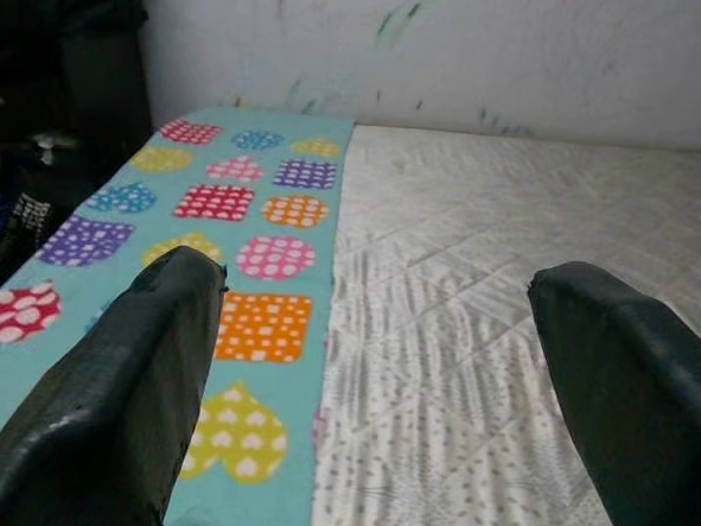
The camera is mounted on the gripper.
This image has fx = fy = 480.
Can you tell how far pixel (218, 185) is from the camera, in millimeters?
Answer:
971
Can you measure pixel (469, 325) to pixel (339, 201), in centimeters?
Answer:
40.4
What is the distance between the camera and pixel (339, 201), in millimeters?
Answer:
965
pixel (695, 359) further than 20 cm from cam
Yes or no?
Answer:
no
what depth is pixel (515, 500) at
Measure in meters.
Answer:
0.467
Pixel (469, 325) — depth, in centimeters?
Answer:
67.4
